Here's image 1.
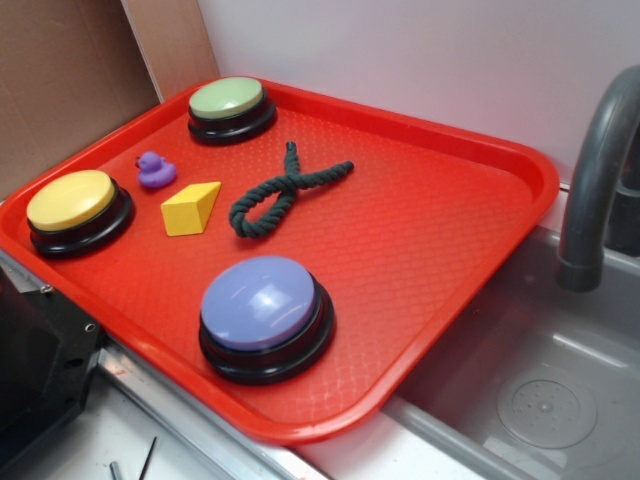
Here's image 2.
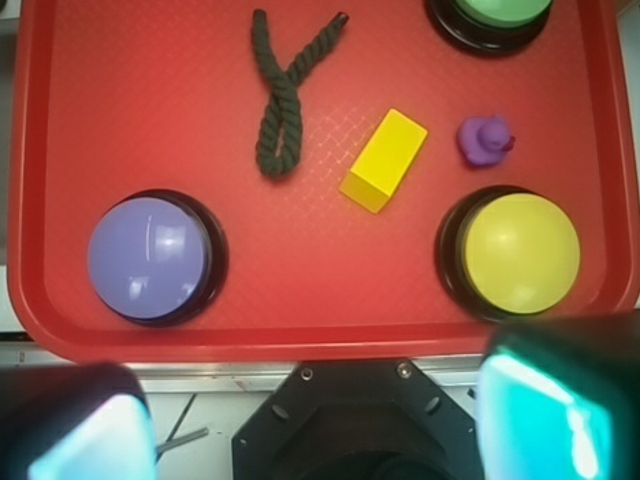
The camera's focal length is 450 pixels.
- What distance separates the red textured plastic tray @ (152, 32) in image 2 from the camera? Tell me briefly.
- Approximately 312 millimetres.
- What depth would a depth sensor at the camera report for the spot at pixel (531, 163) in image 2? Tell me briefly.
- It's 312 millimetres away.
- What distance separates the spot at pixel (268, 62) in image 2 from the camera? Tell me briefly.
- I'd say 304 millimetres.
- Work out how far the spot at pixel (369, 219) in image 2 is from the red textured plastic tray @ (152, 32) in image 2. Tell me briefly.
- roughly 204 millimetres
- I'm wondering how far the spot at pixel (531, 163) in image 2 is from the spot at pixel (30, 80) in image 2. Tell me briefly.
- They're about 351 millimetres apart.
